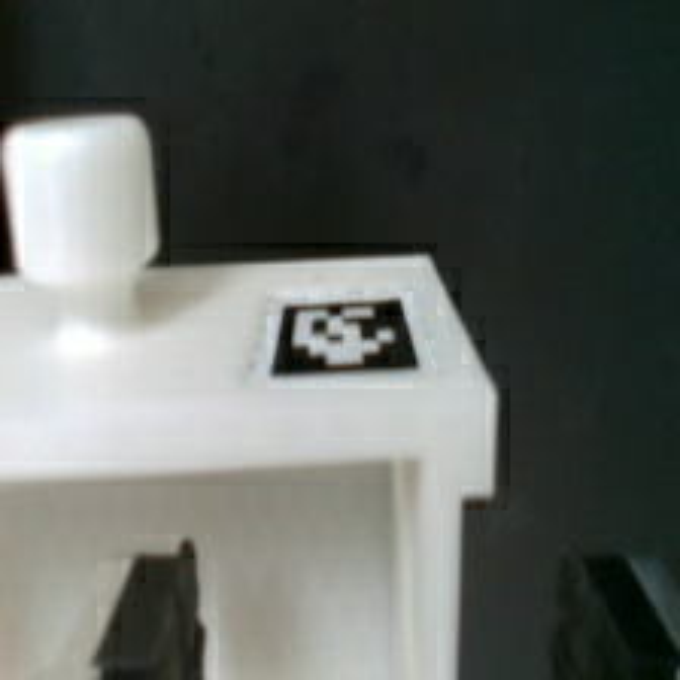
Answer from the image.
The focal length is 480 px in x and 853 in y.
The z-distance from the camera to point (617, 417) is 15.7cm.
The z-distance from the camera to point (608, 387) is 15.5cm.
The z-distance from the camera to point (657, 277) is 14.9cm.
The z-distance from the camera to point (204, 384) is 6.2cm.
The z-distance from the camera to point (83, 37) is 13.4cm.
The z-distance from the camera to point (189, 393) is 6.0cm.
